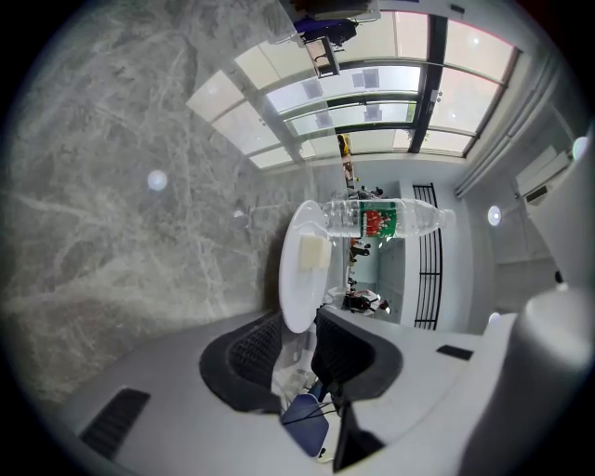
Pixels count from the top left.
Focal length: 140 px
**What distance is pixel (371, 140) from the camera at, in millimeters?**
3252 millimeters from the camera.

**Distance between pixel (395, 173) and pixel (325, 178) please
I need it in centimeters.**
About 509.0 centimeters.

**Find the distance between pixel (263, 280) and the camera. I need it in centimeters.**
It's roughly 10.9 centimeters from the lens.

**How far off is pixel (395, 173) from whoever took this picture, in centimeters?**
Maybe 380.8 centimeters.

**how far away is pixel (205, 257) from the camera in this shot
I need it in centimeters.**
Looks like 6.3 centimeters.

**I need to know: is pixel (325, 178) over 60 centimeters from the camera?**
no

